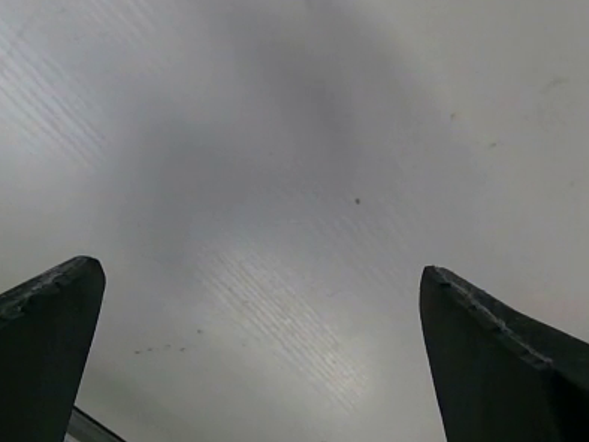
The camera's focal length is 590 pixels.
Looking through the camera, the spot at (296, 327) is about 0.33 m away.
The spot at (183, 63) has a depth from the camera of 0.26 m.
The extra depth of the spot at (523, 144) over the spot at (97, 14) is 0.04 m.
